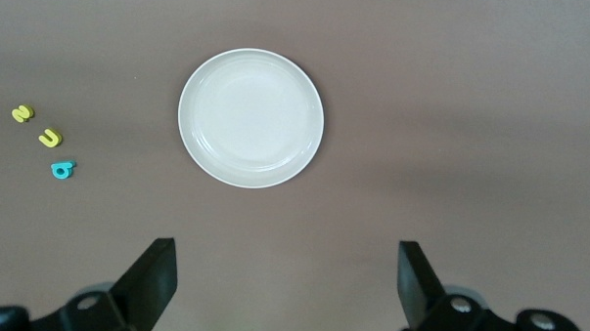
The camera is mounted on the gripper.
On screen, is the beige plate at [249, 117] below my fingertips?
no
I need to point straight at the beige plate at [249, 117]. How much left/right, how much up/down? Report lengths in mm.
left by 79 mm, up by 8 mm
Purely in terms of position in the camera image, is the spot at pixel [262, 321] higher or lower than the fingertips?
lower
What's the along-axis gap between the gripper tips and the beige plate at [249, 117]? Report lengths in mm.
380 mm
